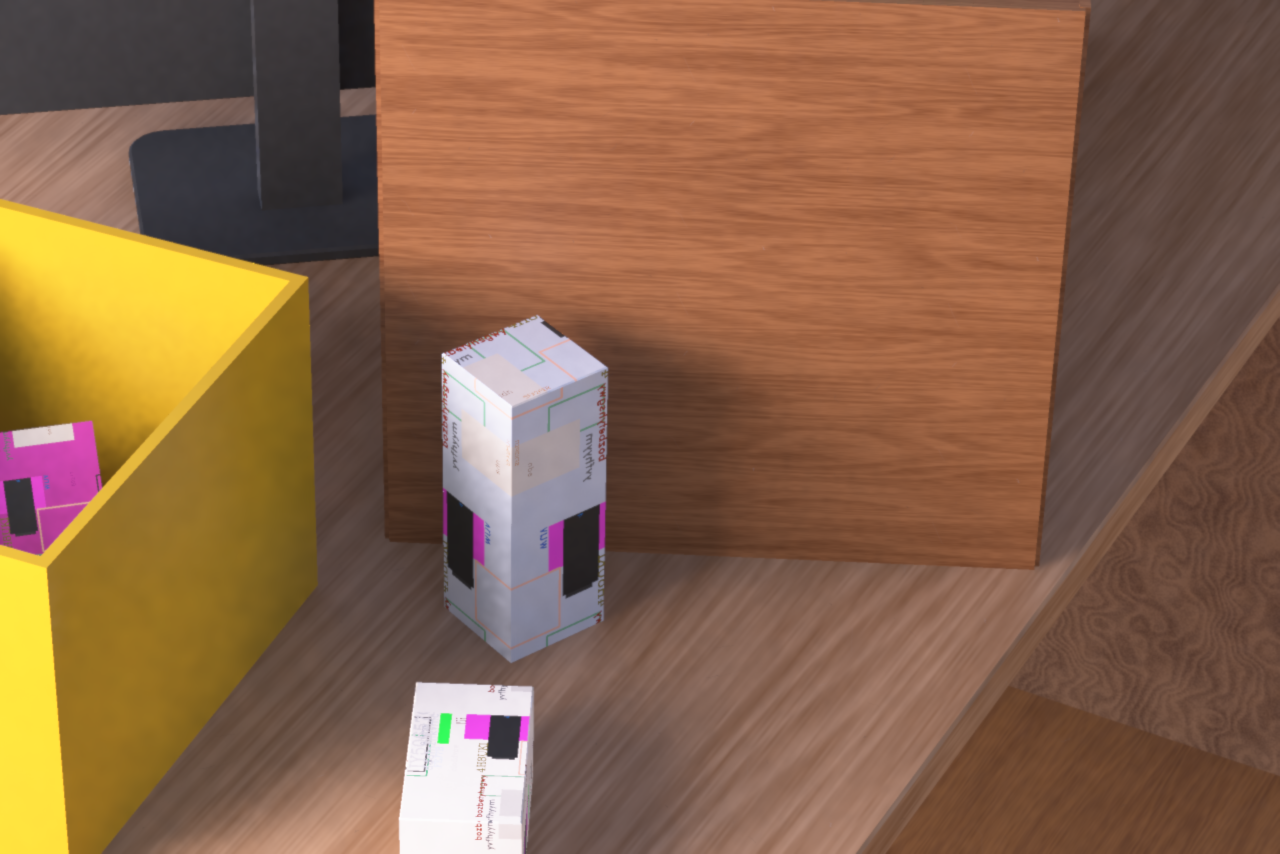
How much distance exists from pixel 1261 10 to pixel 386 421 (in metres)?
0.91

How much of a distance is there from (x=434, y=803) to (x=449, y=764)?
33mm

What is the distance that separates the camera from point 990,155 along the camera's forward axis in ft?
7.80

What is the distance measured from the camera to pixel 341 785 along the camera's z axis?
2.37 m

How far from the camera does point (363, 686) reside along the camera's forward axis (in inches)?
96.14

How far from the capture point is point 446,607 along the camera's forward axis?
98.49 inches

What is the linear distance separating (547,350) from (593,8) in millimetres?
202

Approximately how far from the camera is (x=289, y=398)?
241.0 cm

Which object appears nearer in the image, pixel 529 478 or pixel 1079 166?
pixel 529 478

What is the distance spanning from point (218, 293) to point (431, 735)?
0.977 feet

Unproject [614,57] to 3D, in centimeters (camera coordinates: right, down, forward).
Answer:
(-1.4, -20.6, 235.3)

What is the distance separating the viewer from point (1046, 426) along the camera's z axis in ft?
8.15

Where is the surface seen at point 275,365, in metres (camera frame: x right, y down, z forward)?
(-0.206, -0.035, 2.380)

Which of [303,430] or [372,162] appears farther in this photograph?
[372,162]

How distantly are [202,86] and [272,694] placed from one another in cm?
54.0

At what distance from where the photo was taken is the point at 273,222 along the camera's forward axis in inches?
111.36

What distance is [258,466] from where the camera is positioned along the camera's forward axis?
239.2 centimetres

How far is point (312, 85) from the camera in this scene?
109.91 inches

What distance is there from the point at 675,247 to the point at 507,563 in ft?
0.68

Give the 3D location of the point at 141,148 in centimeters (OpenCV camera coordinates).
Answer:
(-34.3, -19.2, 290.2)
